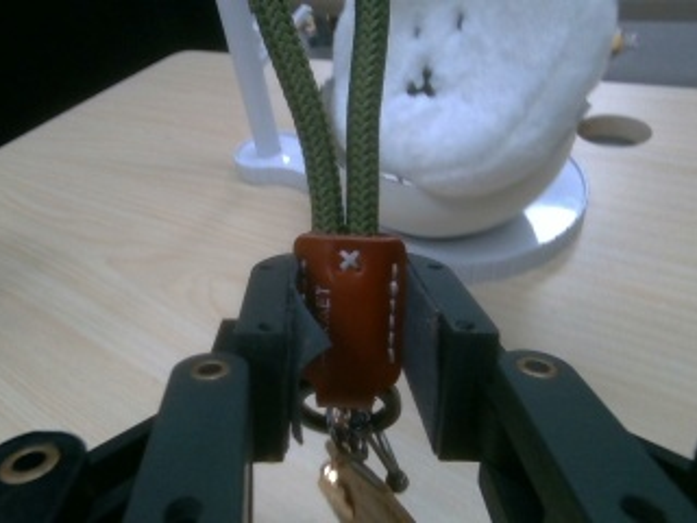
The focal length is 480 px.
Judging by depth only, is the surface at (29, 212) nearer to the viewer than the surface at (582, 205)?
No
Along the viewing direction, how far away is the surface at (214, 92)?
I'd estimate 51.4 cm.
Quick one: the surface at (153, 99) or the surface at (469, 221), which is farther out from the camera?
The surface at (153, 99) sits farther back.
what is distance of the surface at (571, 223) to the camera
Looks like 27.7 cm.
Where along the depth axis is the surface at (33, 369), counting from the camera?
It's 25.2 cm away.
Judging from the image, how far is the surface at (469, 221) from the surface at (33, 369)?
It's about 25.1 cm.
